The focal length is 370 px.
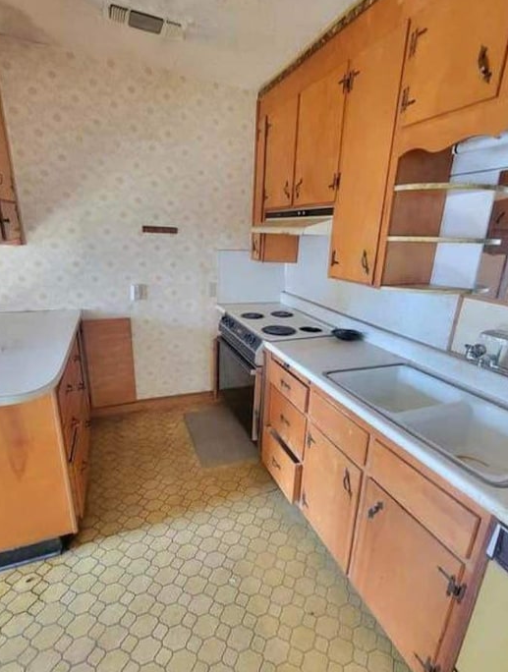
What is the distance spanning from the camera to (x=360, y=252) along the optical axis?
5.75ft

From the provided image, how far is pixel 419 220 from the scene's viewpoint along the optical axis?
1655mm

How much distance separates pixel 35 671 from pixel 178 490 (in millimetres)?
992

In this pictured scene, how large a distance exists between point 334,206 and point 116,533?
6.71 ft

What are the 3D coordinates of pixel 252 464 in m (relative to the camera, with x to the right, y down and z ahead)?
(-0.01, 0.88, 2.47)

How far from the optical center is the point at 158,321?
2.96 meters

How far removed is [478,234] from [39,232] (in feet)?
8.43

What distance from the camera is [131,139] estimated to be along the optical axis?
255cm

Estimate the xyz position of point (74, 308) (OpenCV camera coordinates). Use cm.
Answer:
(-129, -20, 269)

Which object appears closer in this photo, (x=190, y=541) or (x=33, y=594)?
(x=33, y=594)

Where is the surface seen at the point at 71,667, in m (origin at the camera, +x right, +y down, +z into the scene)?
(-0.66, 1.21, 1.31)

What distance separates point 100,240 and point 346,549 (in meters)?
2.44

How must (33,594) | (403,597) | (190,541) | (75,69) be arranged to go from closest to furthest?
(403,597) < (33,594) < (190,541) < (75,69)

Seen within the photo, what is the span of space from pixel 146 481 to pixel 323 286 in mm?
1756

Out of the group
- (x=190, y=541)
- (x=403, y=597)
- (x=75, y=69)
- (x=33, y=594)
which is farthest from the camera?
(x=75, y=69)

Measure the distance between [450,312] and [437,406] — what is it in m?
0.49

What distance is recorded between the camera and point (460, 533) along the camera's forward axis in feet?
3.22

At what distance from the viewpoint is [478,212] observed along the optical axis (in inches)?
60.5

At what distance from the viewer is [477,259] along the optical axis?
1565 millimetres

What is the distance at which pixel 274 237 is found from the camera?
2.79m

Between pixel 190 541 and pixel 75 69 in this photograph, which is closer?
pixel 190 541

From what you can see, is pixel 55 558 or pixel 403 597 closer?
pixel 403 597

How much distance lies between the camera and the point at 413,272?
173 cm
